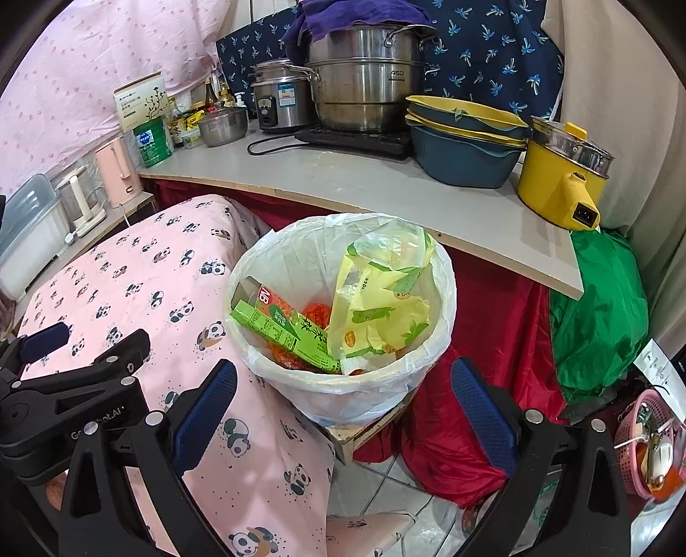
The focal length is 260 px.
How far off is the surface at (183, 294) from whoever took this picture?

~294 mm.

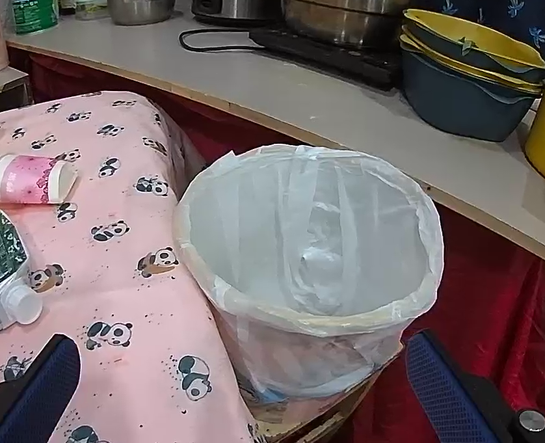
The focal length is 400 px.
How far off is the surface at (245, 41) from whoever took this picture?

~766 mm.

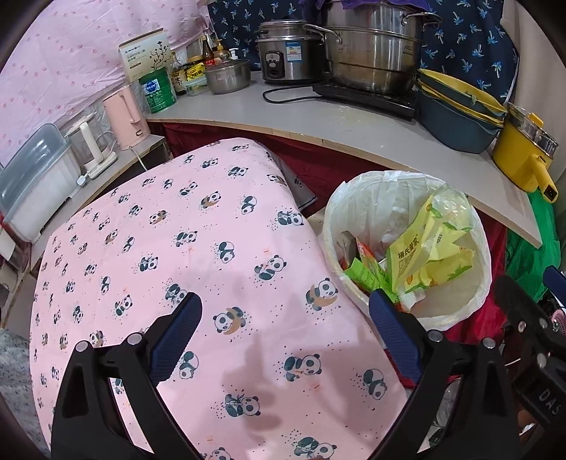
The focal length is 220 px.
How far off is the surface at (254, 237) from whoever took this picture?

~279 mm.

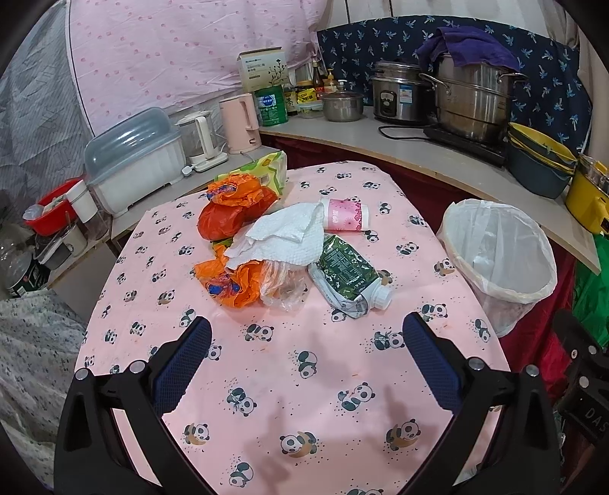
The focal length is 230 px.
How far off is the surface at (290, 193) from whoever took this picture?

~512 mm.

